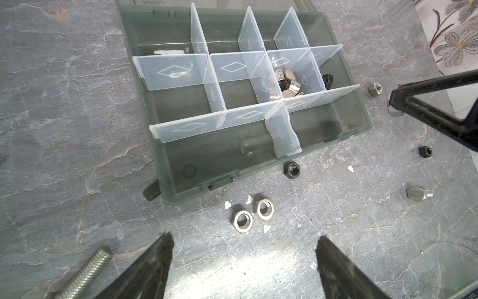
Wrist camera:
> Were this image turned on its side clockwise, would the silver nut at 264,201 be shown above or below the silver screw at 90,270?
Below
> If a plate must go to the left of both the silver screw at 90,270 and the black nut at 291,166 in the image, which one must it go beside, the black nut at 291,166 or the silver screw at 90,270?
The silver screw
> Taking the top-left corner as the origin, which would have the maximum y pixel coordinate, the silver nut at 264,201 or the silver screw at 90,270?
The silver screw
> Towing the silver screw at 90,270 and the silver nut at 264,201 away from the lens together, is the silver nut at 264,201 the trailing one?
No
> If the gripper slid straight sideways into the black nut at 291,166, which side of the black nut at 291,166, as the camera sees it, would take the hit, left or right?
Left
